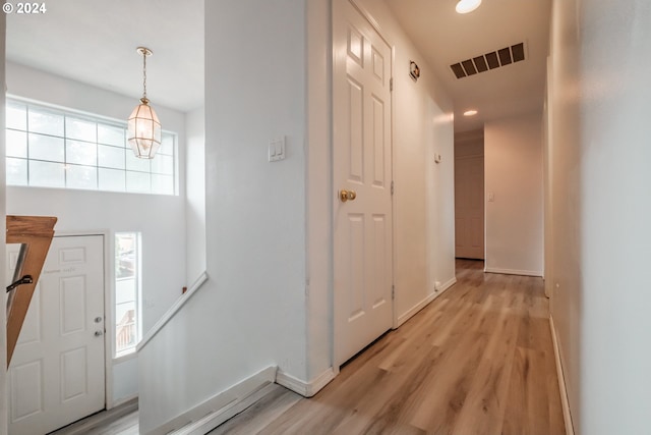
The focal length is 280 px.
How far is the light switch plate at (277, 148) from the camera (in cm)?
140.1
